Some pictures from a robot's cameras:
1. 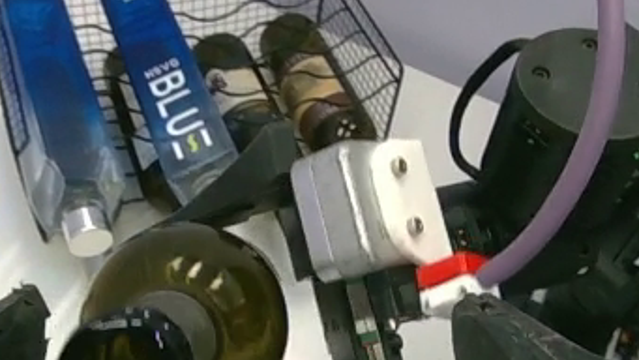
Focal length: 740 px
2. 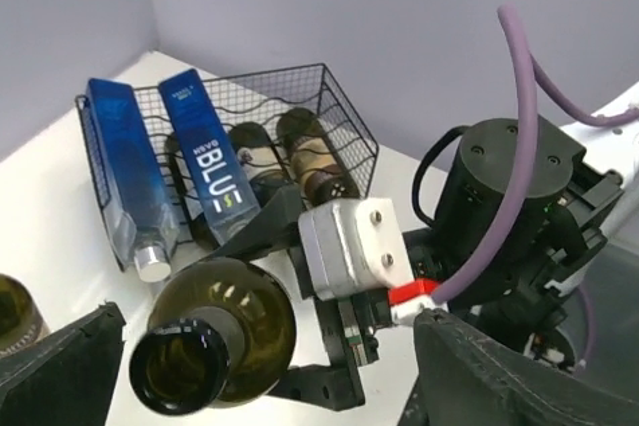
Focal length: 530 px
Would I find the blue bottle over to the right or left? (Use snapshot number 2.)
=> Left.
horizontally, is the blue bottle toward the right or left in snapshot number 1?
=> Left.
